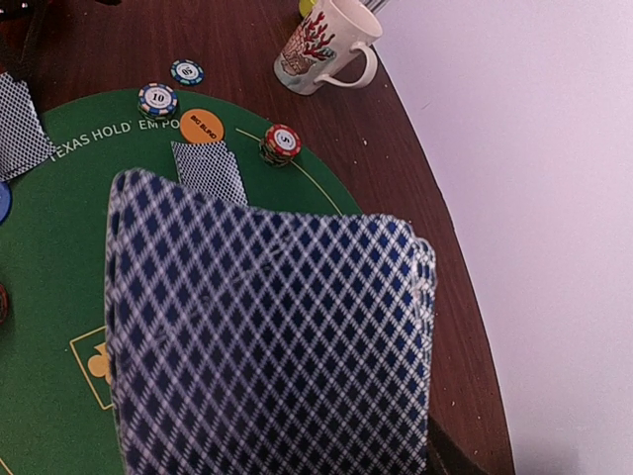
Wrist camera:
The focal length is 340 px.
1. Determine whether the orange disc at (202, 126) is located at a distance greater than 100 mm from the camera.
Yes
2. what is distance of the patterned white mug at (321, 45) to the camera
Report lengths in millimeters.
The patterned white mug at (321, 45) sits 363 mm from the camera.
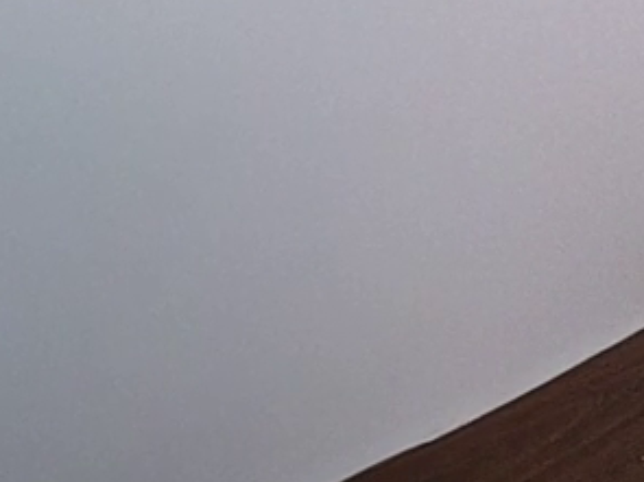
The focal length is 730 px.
3. Determine whether the point at (112, 339) is located at a distance greater than 1000 mm from the camera.
No
4. what is distance of the point at (514, 147) to the camera
Report lengths in millimeters.
The point at (514, 147) sits 604 mm from the camera.
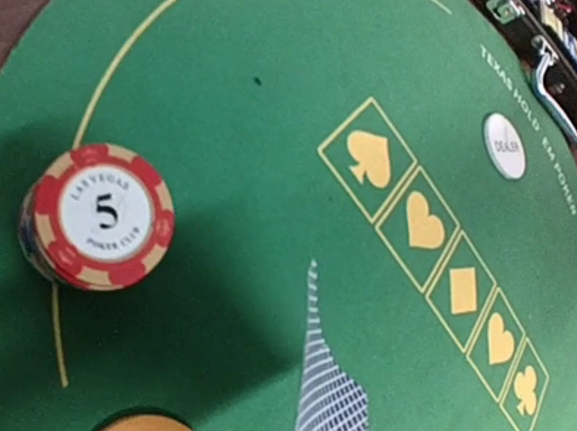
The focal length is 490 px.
5. Determine whether the point at (11, 188) is located at a distance greater than 200 mm from the camera.
No
6. what is distance of the white dealer disc at (502, 147) to the camera
Report lengths in millimeters.
The white dealer disc at (502, 147) sits 316 mm from the camera.
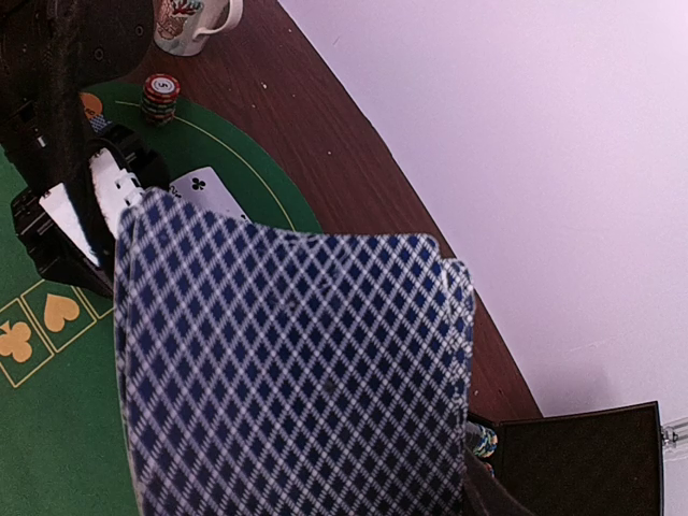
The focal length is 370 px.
7. Determine whether the deck at (290, 376) is located at a distance greater than 100 mm from the camera.
No
8. what is distance of the point at (325, 51) to the camera
Report lengths in millimeters.
The point at (325, 51) sits 614 mm from the camera.
